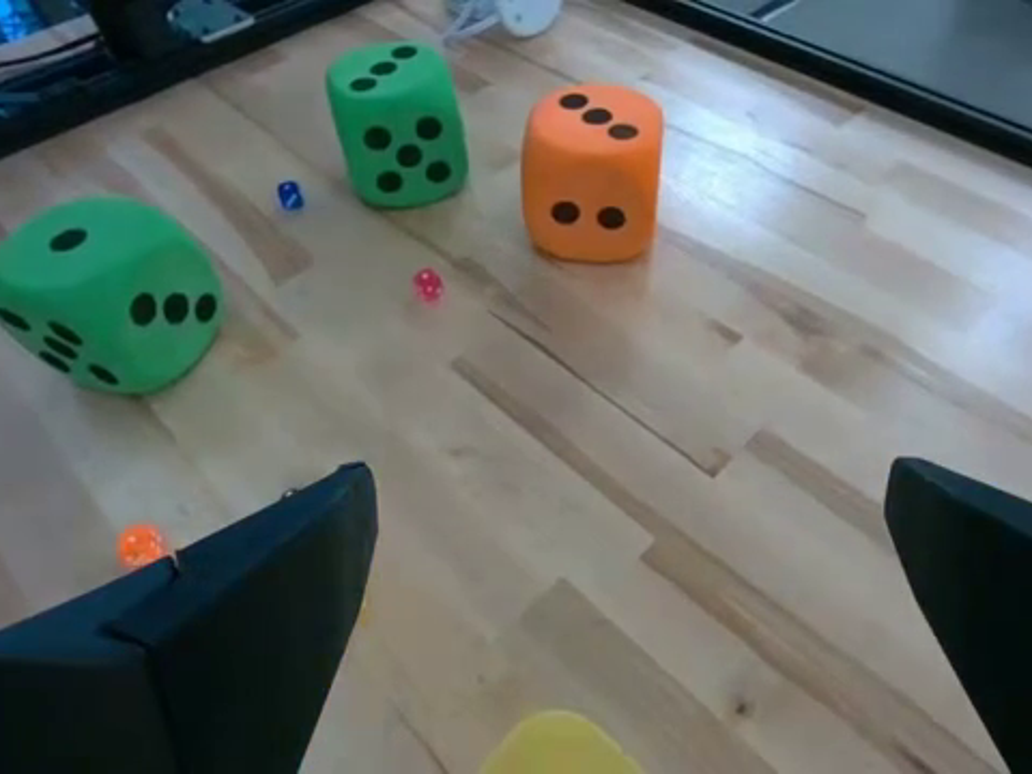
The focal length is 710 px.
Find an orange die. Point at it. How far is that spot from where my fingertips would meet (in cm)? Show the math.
Where the fingertips would meet: at (655, 502), depth ~ 10.9 cm
Orange die: at (596, 125), depth ~ 40.3 cm
Forward = object depth - fingertip depth = 40.3 - 10.9 = 29.4 cm
Right of the fingertips ~ -0.5 cm
Down from the fingertips ~ -16.6 cm
Straight-line distance = sqrt(forward**2 + right**2 + down**2) = sqrt(29.4**2 + (-0.5)**2 + (-16.6)**2) = 33.8 cm
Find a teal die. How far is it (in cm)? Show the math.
Pixel: (390, 87)
Edge pixels: (379, 45), (419, 206)
Span in the image = sqrt((419 - 379)**2 + (206 - 45)**2) = 166 px
Actual span ~ 10.5 cm
Distance from the camera = focal length * actual span / span in the image = 710 * 10.5 / 166 = 44.9 cm
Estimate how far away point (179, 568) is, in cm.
7.1
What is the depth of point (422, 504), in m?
0.347
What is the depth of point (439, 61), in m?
0.451
